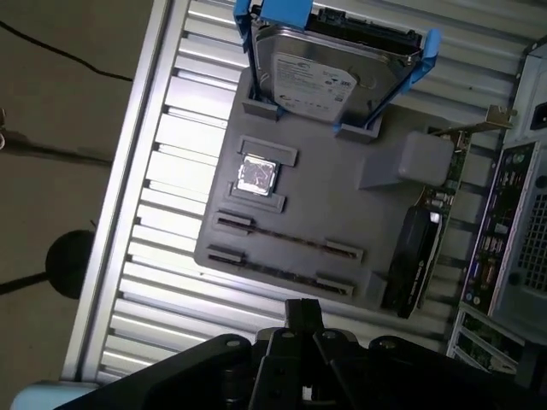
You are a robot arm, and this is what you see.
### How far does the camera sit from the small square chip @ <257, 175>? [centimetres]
32.7 centimetres

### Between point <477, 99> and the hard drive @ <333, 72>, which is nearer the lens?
the hard drive @ <333, 72>

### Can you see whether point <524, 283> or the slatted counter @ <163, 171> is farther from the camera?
the slatted counter @ <163, 171>

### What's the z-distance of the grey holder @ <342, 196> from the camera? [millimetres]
337 millimetres

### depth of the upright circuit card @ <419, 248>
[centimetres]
26.7 centimetres

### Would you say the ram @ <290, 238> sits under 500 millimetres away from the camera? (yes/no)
yes

